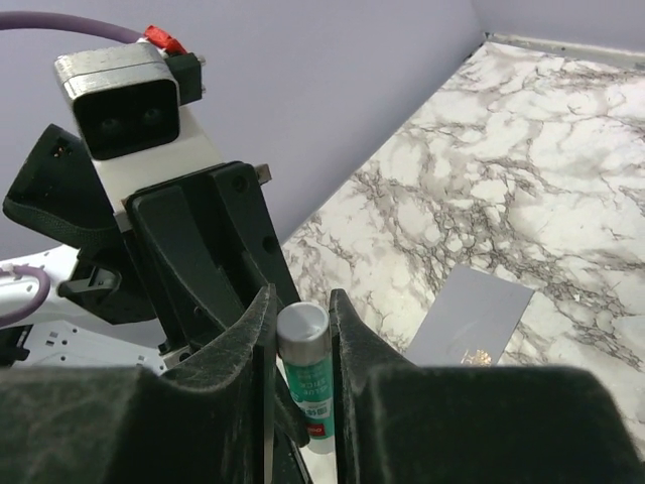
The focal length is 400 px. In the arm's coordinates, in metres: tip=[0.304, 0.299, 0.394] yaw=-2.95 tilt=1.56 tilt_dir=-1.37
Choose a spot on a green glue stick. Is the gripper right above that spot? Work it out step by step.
Green glue stick: pixel (303, 322)
Going straight down, the gripper lands at: (531, 461)
Offset right in the image ≈ 0.002 m
Offset up in the image ≈ -0.014 m, after correcting for the viewing angle (in raw pixels, the point is above the landing spot)
Image right, in the arm's axes = (cos(yaw), sin(yaw)) = (cos(-2.95), sin(-2.95)) = (-0.982, -0.190)
Image up, in the arm's axes = (-sin(yaw), cos(yaw)) = (0.190, -0.982)
Move = offset right * image right + offset up * image up = 0.002 * (-0.982, -0.190) + (-0.014) * (0.190, -0.982) = (-0.005, 0.013) m
New position = tip + move = (0.304, 0.299) + (-0.005, 0.013) = (0.299, 0.312) m
Length of the move = sqrt((-0.005)^2 + 0.013^2) = 0.014 m
Lined up (within 0.02 m)? 0.014 < 0.02, so yes
